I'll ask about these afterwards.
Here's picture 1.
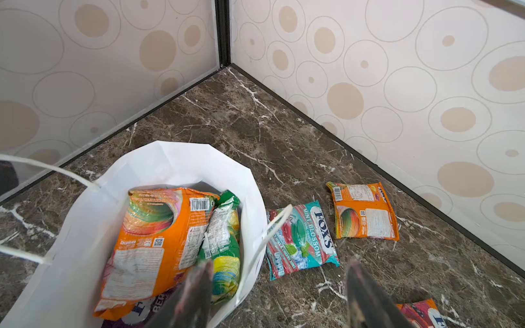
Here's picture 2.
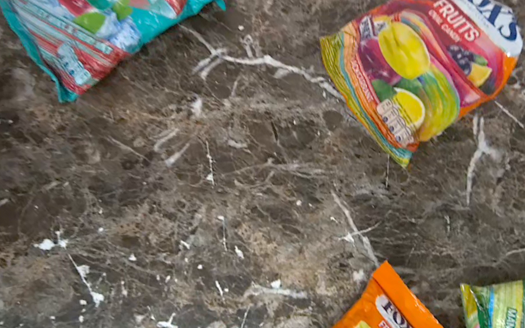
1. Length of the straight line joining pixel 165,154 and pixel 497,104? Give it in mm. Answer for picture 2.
Approximately 276 millimeters.
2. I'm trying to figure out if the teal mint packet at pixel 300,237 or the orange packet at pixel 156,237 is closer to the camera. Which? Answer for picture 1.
The orange packet.
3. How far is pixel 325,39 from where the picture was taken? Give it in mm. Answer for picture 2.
Approximately 323 millimeters.
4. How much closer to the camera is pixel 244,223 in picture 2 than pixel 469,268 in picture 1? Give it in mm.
174 millimeters.
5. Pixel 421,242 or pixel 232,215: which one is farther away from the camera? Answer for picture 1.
Pixel 421,242.
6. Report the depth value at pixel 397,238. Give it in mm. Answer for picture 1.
Approximately 484 millimeters.
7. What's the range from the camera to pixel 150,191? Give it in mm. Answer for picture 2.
Approximately 332 millimeters.
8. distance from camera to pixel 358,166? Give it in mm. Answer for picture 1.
Approximately 591 millimeters.
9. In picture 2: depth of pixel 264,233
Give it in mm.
Approximately 308 millimeters.
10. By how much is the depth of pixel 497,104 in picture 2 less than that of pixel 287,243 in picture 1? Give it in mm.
152 millimeters.
